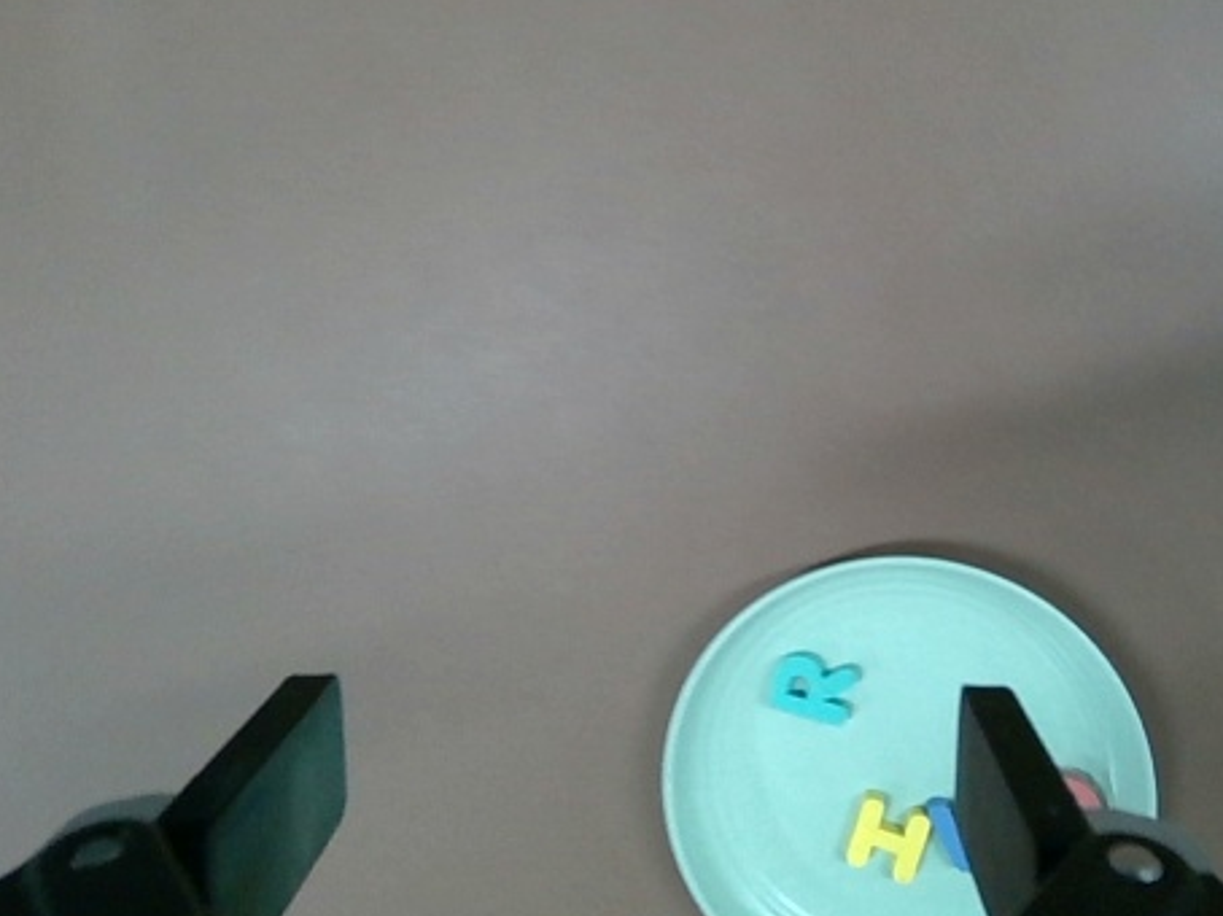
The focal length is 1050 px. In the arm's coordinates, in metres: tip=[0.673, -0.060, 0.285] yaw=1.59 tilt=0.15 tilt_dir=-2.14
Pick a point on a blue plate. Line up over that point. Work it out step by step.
Blue plate: pixel (814, 707)
Where the gripper would land: (780, 480)
Offset right in the image: about 0.013 m
Offset up in the image: about -0.097 m
Image right, in the arm's axes = (cos(yaw), sin(yaw)) = (cos(1.59), sin(1.59)) = (-0.019, 1.000)
Image up, in the arm's axes = (-sin(yaw), cos(yaw)) = (-1.000, -0.019)
Move = offset right * image right + offset up * image up = 0.013 * (-0.019, 1.000) + (-0.097) * (-1.000, -0.019) = (0.097, 0.015) m
New position = tip + move = (0.673, -0.060) + (0.097, 0.015) = (0.770, -0.045) m
Distance to move = sqrt(0.097^2 + 0.015^2) = 0.098 m
Lined up before the move (within 0.02 m)? 0.098 >= 0.02, so no
